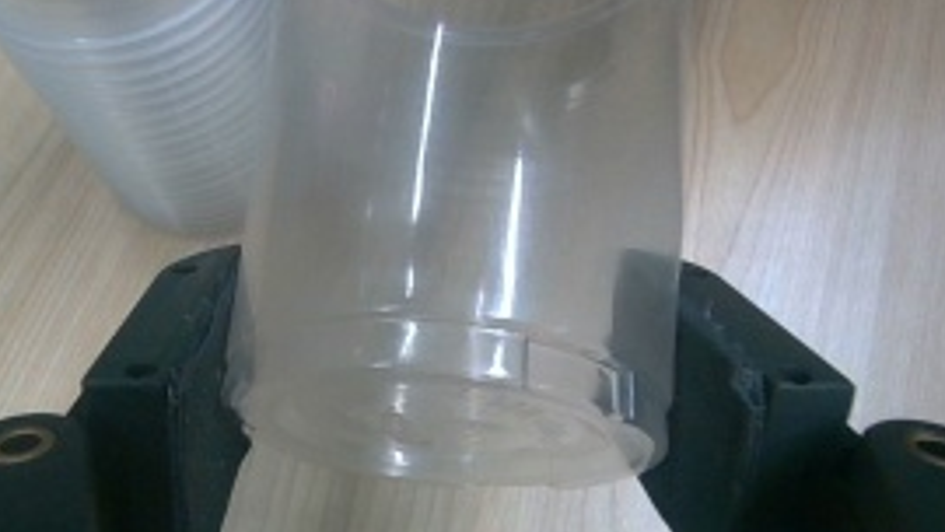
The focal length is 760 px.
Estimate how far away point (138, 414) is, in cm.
7.4
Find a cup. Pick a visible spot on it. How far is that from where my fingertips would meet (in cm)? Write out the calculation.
Where the fingertips would meet: pixel (424, 334), depth ≈ 11.4 cm
Cup: pixel (449, 355), depth ≈ 7.3 cm
Forward = object depth − fingertip depth = 7.3 − 11.4 = -4.1 cm
Right of the fingertips ≈ -0.1 cm
Down from the fingertips ≈ -0.1 cm
Distance = √(forward² + right² + down²) = √((-4.1)² + (-0.1)² + (-0.1)²) = 4.1 cm
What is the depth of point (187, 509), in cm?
7.7
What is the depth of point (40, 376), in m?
0.23
